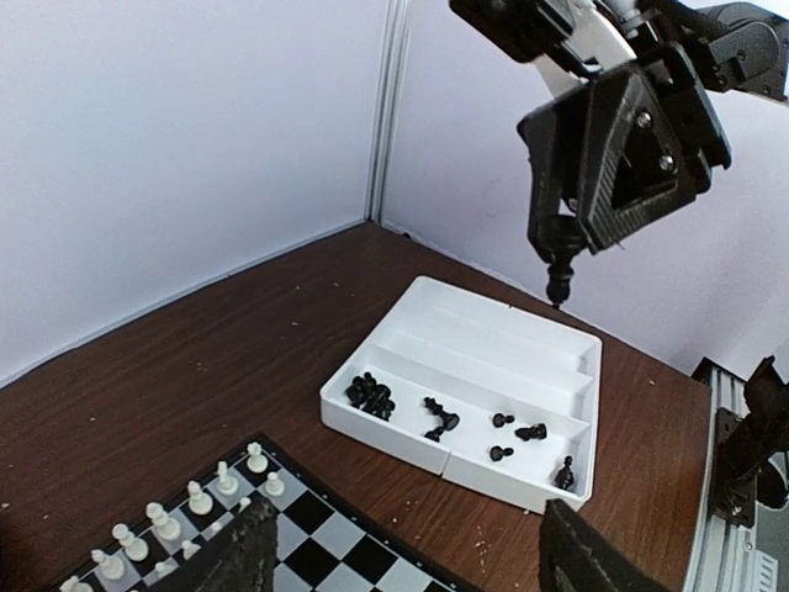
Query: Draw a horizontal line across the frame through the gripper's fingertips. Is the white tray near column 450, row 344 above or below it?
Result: Above.
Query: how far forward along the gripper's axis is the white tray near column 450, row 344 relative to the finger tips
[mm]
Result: 400 millimeters.
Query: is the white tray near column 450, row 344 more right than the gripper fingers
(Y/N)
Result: Y.
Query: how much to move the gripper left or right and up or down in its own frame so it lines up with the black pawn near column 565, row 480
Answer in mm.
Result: 150 millimeters right, 210 millimeters down.
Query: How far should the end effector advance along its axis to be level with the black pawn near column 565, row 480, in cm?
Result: 19.5 centimeters.
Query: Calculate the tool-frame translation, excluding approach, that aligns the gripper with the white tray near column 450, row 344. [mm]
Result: 53 millimeters right, 173 millimeters down.
